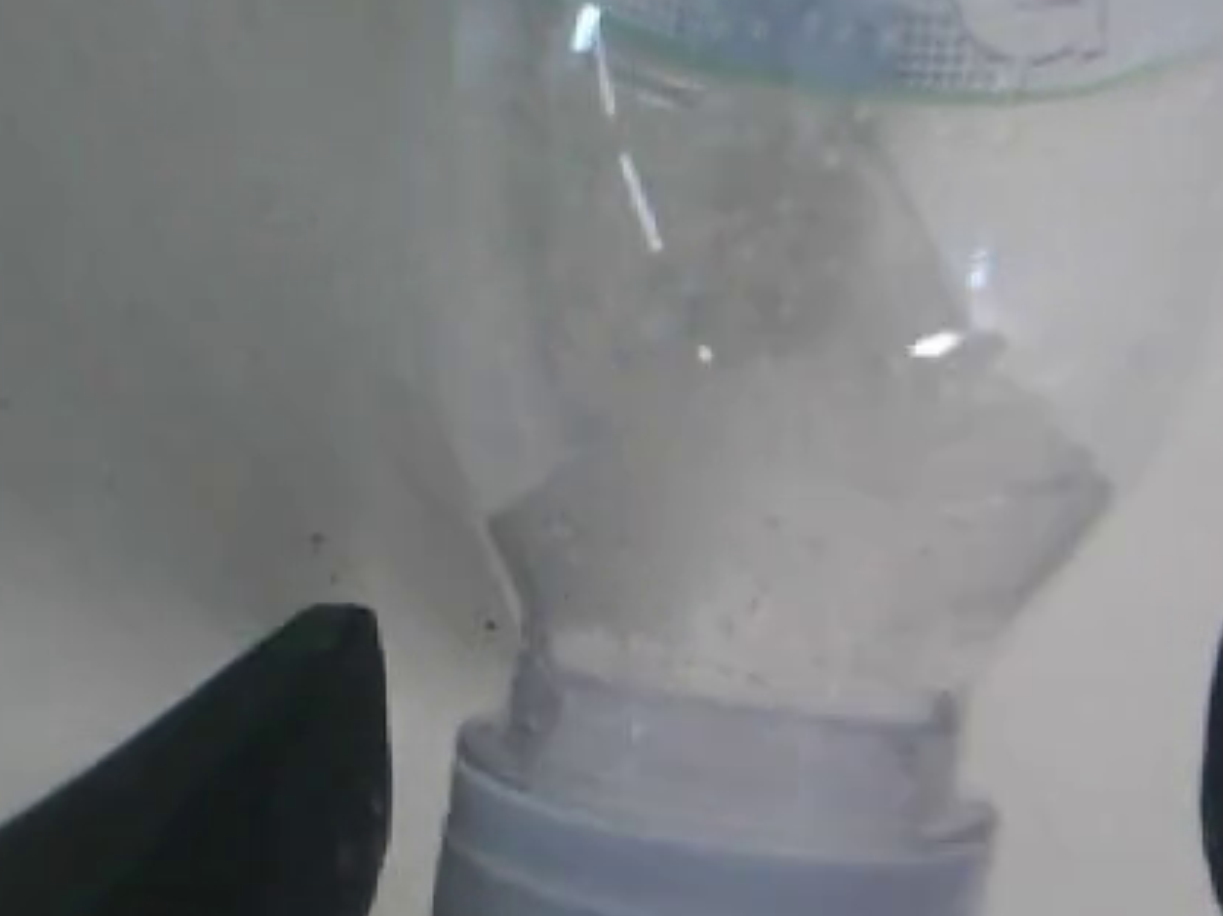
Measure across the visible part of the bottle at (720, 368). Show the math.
Real span: about 8.3 cm
Opposite edges: (446, 368), (1189, 368)
Span in pixels = 1189 - 446 = 743 px
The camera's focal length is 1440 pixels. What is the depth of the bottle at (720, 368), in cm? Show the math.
Depth = focal length * real span / span in pixels = 1440 * 8.3 / 743 = 16.1 cm
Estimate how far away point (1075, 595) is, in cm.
15.8
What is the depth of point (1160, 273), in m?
0.166
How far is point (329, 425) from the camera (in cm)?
14.2
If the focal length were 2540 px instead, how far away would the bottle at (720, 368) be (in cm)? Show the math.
Depth = focal length * real span / span in pixels = 2540 * 8.3 / 743 = 28.4 cm
